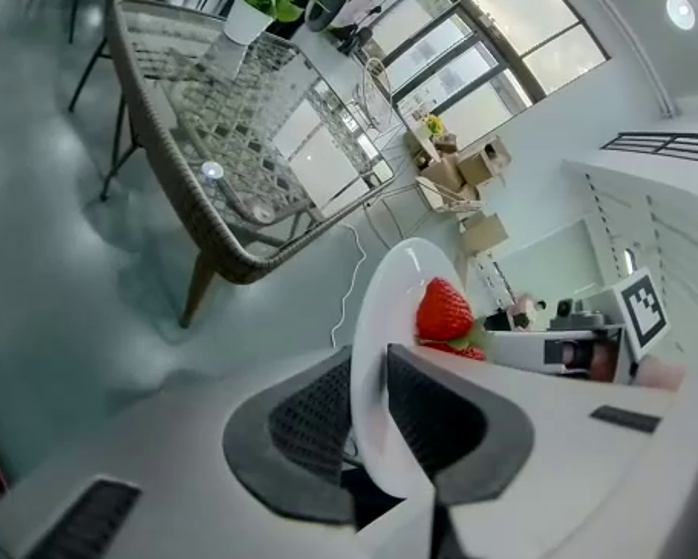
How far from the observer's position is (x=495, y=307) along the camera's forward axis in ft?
14.447

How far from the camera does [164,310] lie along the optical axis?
678 millimetres

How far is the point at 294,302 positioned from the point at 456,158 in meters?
3.784

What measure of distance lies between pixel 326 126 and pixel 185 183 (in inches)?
16.88

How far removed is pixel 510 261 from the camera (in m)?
4.280

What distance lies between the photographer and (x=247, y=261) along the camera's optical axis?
25.9 centimetres

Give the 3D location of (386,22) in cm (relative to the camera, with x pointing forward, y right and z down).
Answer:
(289.0, 63.3, -514.7)

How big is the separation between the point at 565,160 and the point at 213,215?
525.6 cm

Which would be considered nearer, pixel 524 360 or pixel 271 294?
pixel 524 360

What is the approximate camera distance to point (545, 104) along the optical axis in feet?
8.234

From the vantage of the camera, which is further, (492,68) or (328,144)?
(492,68)

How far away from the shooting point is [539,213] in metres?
3.537

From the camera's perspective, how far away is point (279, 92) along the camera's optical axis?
1.394 feet

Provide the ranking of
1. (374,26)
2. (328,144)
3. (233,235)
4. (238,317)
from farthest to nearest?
(374,26) > (238,317) > (328,144) > (233,235)

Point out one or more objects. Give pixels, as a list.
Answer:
- strawberries [444, 308]

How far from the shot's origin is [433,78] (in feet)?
10.931

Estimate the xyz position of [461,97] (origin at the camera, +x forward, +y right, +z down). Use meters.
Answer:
(3.318, 2.179, -3.518)

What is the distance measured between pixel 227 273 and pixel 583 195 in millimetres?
5596
